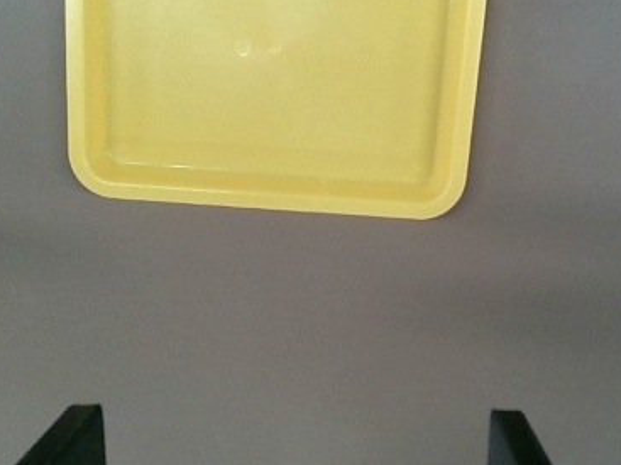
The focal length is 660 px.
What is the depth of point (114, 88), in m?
0.563
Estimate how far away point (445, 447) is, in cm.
63.1
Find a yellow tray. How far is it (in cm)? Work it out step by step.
Pixel: (276, 38)
Edges: (67, 27), (480, 56)
Apparent size = sqrt((480 - 67)^2 + (56 - 27)^2) = 414 px
Actual size: about 33.5 cm
Depth = focal length * actual size / apparent size = 660 * 33.5 / 414 = 53.4 cm
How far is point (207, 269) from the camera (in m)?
0.596
